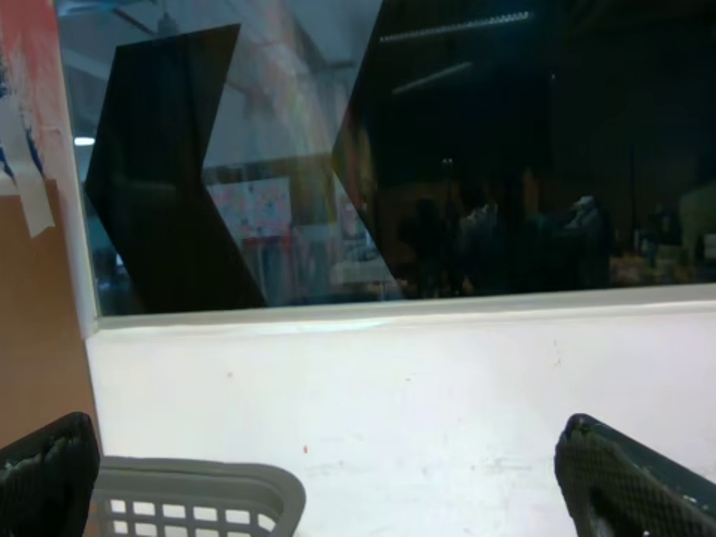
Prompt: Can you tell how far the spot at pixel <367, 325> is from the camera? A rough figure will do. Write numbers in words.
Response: sixty-eight centimetres

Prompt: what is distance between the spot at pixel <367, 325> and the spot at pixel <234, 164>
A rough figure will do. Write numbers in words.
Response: thirty-one centimetres

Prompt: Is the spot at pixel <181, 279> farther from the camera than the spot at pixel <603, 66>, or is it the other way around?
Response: the spot at pixel <181, 279>

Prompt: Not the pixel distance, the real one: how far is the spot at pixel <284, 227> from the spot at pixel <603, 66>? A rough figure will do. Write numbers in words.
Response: forty-seven centimetres

